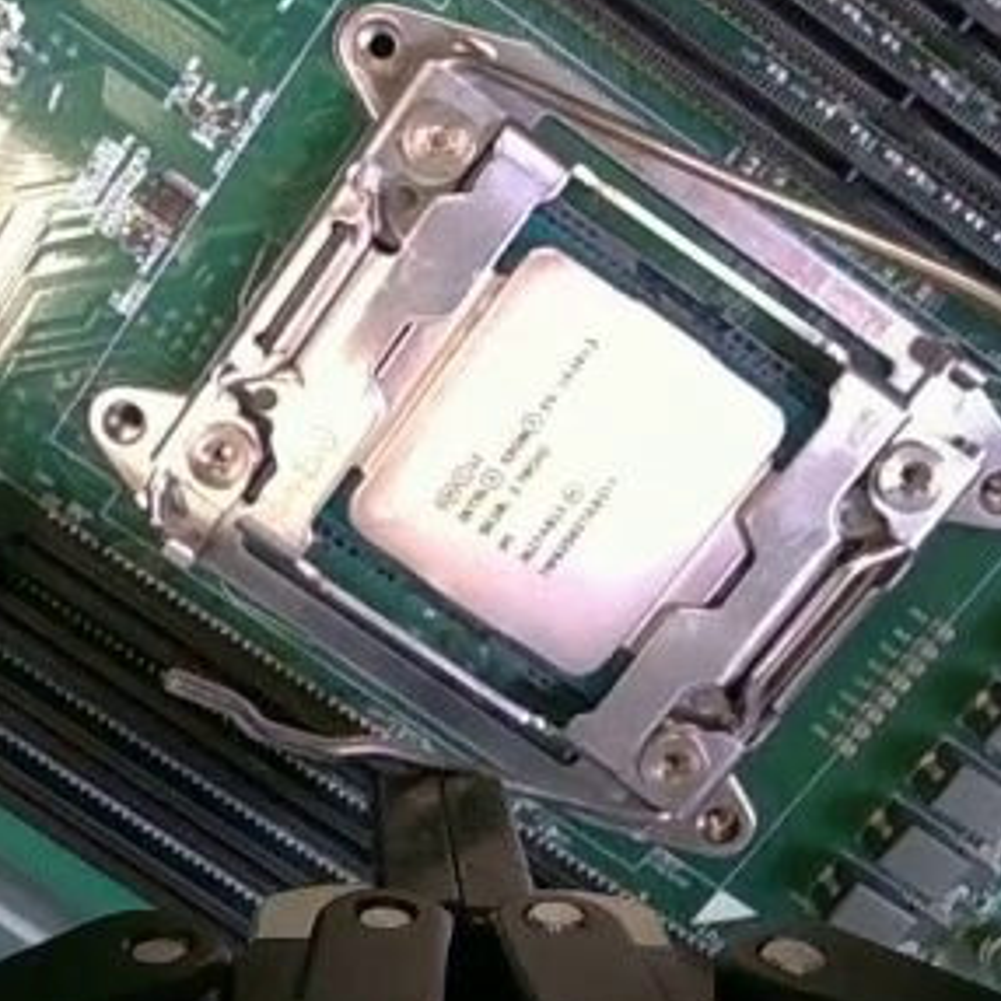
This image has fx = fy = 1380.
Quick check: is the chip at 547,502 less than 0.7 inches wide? no
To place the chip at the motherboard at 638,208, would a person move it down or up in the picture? up
